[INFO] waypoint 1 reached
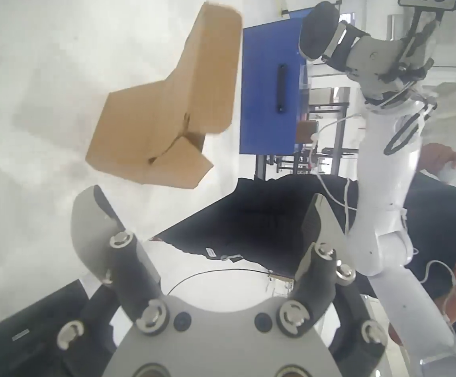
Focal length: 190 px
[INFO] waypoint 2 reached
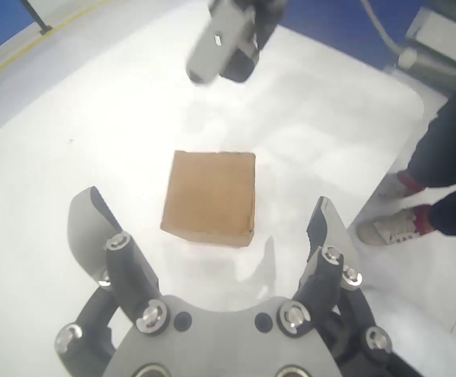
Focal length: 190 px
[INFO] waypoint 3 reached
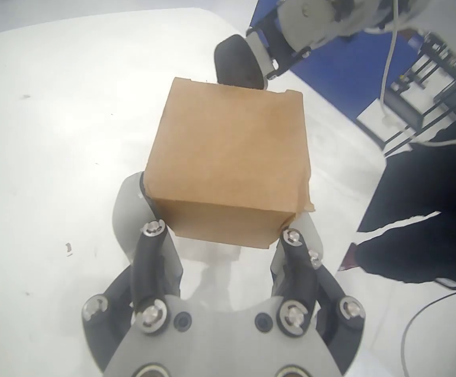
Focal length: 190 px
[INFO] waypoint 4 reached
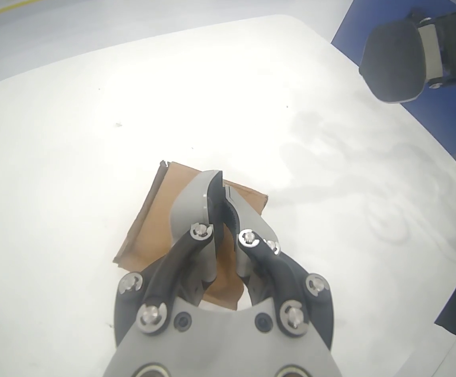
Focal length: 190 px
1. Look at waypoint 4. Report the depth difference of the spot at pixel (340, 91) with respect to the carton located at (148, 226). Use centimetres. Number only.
20.9
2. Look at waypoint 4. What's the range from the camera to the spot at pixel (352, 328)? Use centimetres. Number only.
18.7
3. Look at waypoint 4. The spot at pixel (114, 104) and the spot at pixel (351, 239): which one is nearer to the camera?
spot at pixel (351, 239)
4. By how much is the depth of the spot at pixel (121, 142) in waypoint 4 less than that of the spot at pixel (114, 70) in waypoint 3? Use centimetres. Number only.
3.7
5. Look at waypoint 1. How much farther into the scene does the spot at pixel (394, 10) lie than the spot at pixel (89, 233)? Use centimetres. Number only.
395.6
